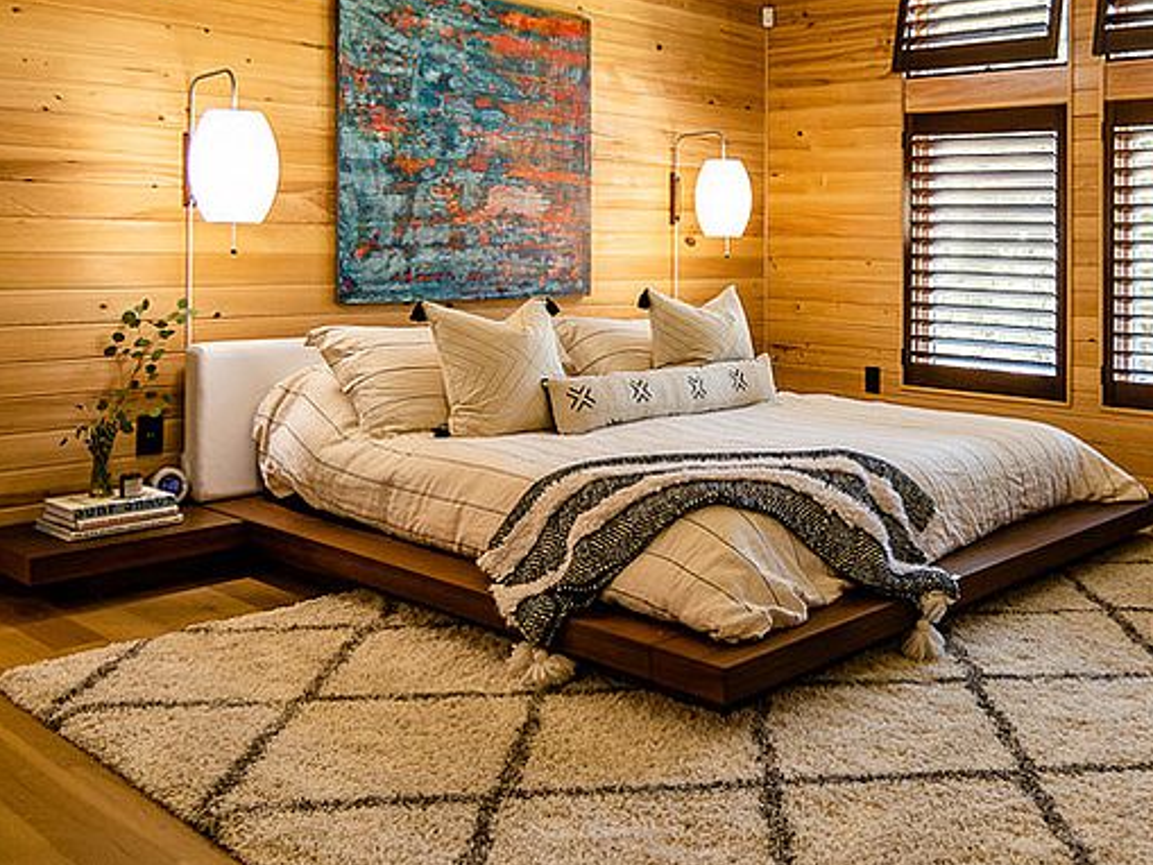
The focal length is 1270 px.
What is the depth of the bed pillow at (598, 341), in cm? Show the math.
Edges: (559, 344), (651, 344)
Real size ≈ 35.3 cm
Size in pixels = 651 − 559 = 92 px
Depth = focal length × real size ÷ size in pixels = 1270 × 35.3 ÷ 92 = 487.3 cm
